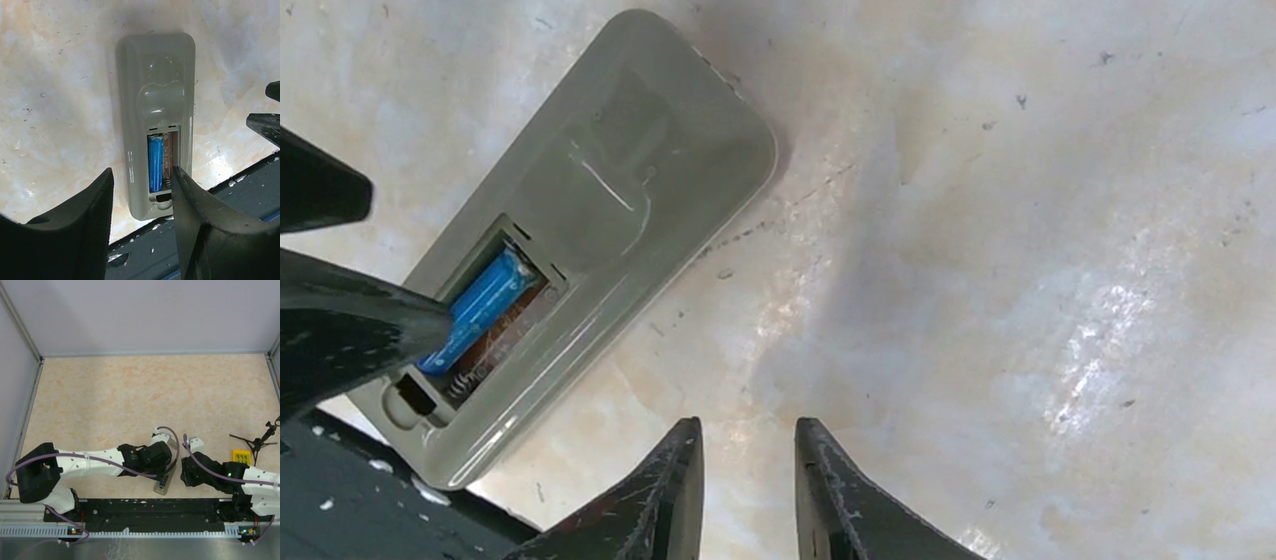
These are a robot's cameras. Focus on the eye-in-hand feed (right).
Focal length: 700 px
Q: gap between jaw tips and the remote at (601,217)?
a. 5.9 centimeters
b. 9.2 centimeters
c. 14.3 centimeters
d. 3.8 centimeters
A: a. 5.9 centimeters
